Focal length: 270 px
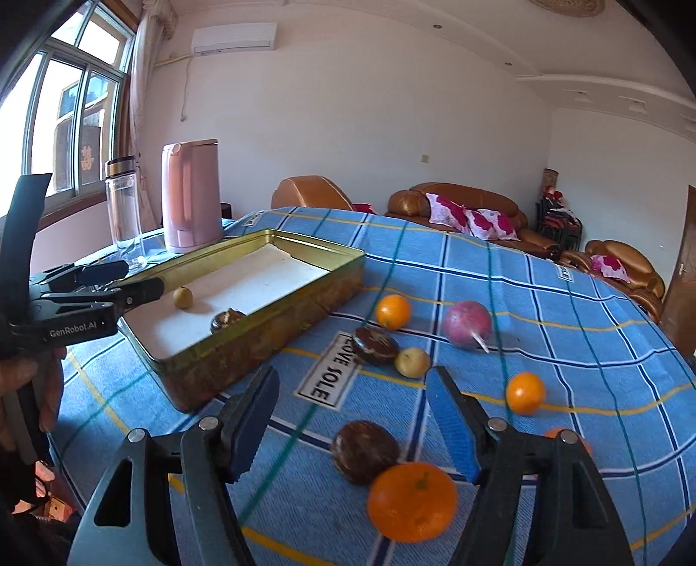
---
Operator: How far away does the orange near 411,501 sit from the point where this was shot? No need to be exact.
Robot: Around 10 centimeters.
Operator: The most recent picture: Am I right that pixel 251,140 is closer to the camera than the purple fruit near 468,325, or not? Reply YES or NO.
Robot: NO.
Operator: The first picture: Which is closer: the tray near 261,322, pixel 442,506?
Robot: Pixel 442,506.
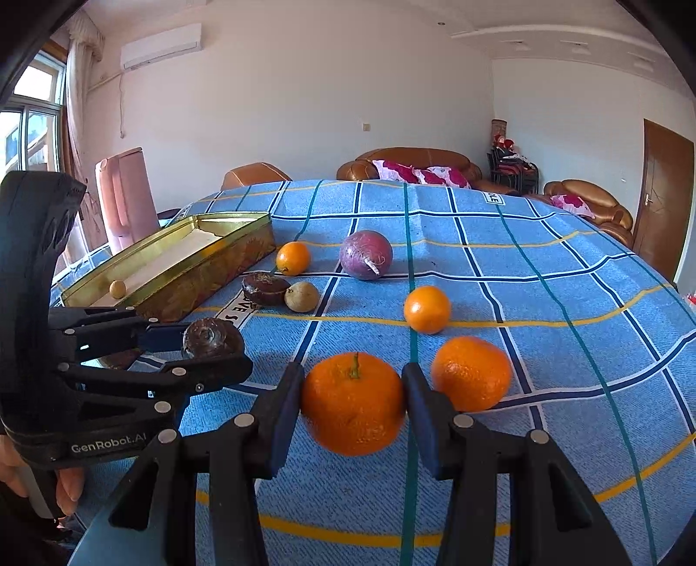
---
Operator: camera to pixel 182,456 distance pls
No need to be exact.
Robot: Around 6 centimeters.
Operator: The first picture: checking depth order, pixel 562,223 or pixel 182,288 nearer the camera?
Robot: Pixel 182,288.
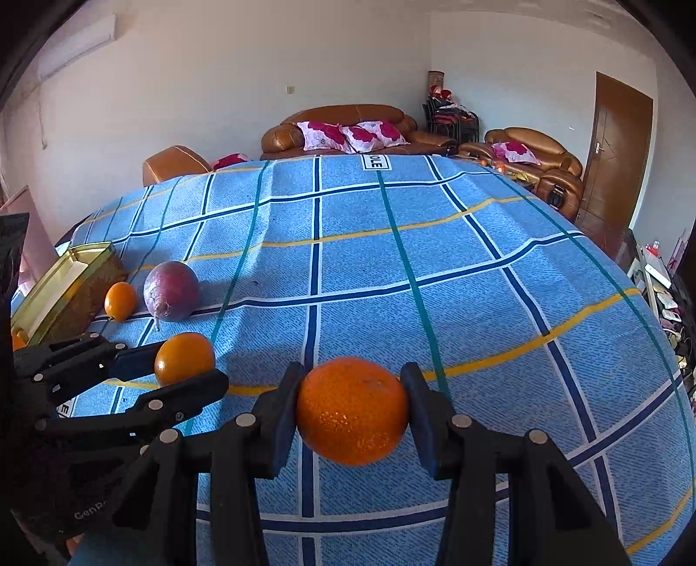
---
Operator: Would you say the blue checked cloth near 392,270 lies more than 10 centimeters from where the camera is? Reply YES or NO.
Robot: YES.
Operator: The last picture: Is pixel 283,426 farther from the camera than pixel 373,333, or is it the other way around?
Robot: Pixel 373,333.
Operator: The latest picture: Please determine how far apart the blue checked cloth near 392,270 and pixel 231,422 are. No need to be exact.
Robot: Around 17 centimeters.
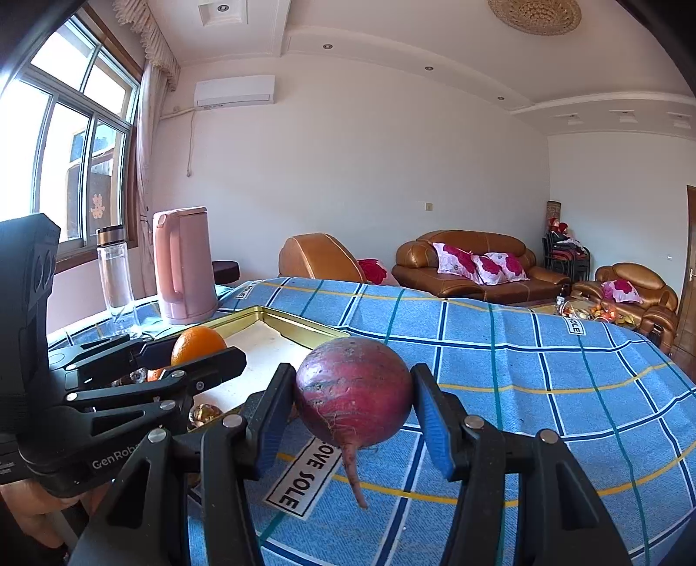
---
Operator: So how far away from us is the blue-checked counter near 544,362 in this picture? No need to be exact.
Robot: Around 28 centimeters.
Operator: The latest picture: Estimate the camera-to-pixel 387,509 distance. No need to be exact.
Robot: Around 15 centimeters.
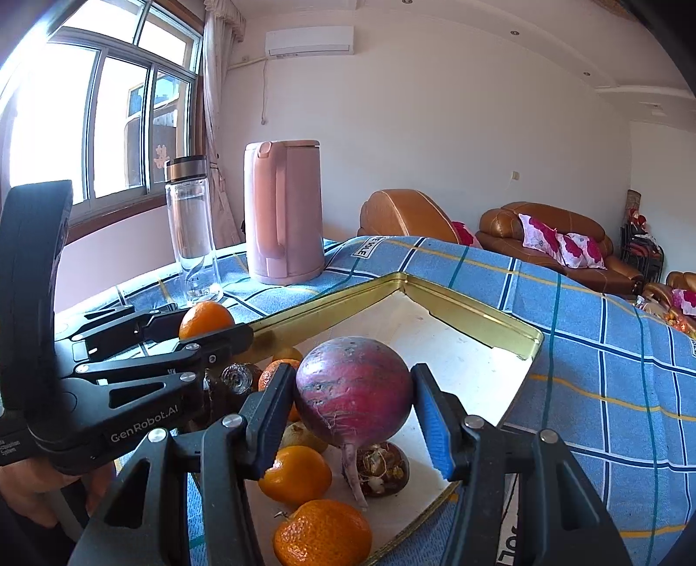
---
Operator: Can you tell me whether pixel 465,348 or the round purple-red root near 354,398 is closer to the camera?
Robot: The round purple-red root near 354,398.
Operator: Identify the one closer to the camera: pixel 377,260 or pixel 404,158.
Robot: Pixel 377,260.
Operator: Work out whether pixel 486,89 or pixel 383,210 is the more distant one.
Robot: Pixel 486,89.
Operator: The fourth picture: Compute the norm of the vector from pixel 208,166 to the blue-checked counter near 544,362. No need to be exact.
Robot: Around 270 centimeters.
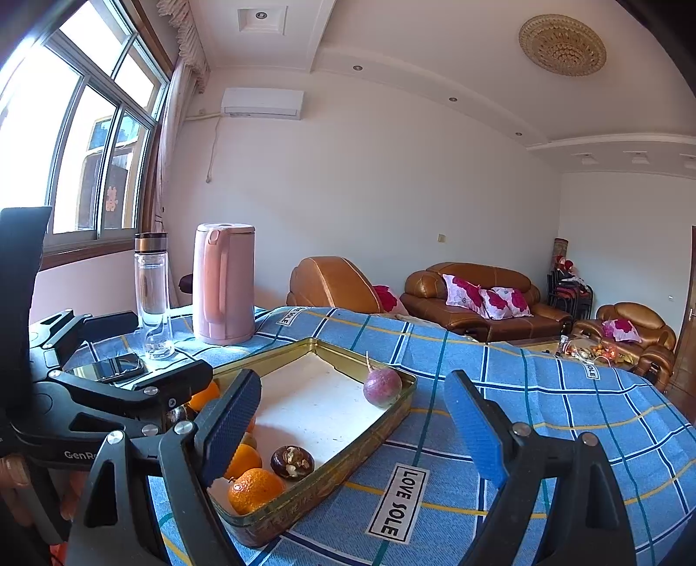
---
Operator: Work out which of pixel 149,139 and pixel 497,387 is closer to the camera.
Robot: Pixel 497,387.
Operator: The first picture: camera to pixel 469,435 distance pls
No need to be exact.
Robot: Around 7 centimeters.
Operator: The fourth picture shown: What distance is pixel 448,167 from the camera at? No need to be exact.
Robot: Around 269 centimeters.
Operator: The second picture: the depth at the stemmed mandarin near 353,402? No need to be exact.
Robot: Around 9 centimeters.
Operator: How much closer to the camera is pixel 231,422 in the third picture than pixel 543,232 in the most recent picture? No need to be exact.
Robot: 322 centimeters.
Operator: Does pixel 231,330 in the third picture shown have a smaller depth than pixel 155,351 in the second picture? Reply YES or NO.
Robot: NO.
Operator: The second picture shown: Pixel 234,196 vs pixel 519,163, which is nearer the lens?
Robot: Pixel 234,196.
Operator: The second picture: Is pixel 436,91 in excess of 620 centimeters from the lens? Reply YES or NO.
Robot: NO.
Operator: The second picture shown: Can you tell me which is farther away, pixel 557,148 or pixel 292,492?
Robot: Pixel 557,148.
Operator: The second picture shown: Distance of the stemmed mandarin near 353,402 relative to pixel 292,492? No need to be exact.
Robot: Around 6 centimeters.
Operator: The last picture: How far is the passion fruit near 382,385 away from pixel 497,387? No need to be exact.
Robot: Around 20 centimeters.
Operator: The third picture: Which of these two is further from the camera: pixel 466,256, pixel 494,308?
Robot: Pixel 466,256.
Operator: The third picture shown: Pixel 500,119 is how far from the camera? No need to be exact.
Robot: Around 264 centimeters.
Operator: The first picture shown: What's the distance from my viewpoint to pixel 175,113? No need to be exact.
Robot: Around 158 centimeters.
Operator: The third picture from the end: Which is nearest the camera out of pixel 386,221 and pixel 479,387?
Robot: Pixel 479,387.
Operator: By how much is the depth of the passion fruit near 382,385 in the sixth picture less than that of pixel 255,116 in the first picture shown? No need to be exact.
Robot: 157 centimeters.
